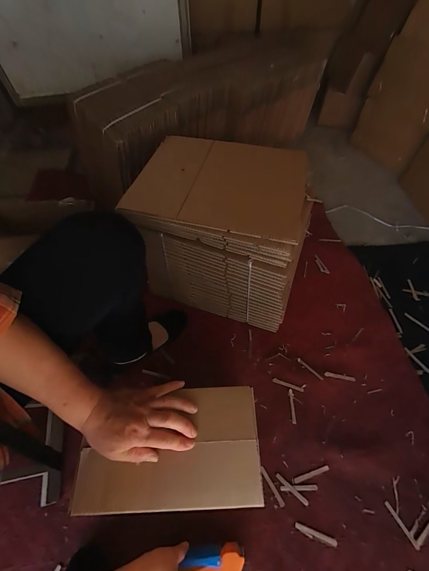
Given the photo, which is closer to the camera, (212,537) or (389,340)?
(212,537)

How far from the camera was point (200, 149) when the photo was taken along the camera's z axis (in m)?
0.651

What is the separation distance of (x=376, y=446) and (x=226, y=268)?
0.509 meters

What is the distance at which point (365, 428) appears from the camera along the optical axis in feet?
1.903

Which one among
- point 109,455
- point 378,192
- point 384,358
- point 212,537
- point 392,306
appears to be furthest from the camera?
point 378,192

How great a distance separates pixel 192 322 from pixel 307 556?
1.730 ft

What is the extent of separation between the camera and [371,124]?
0.999 m

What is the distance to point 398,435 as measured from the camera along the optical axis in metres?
0.568

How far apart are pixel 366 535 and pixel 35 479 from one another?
672mm

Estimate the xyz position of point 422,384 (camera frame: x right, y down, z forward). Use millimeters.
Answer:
(507, 243, 630)

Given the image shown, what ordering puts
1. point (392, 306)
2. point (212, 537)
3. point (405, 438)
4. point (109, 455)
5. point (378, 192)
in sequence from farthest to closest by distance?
point (378, 192)
point (392, 306)
point (405, 438)
point (212, 537)
point (109, 455)

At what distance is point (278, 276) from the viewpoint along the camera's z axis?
560mm

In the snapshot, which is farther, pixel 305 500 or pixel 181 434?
pixel 305 500

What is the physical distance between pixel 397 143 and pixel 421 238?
1.290ft

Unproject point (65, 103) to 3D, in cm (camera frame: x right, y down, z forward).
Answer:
(-61.8, -75.3, 106.6)

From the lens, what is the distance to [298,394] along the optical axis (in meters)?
0.621

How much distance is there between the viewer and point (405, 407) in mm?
599

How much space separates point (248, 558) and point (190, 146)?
0.895 meters

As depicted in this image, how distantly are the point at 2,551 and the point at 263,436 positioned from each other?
0.539 m

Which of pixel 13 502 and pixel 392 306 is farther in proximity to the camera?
pixel 392 306

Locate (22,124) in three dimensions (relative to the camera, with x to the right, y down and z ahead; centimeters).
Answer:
(-83.4, -69.8, 111.8)

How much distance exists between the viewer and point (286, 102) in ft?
2.697

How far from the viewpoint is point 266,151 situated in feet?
2.098
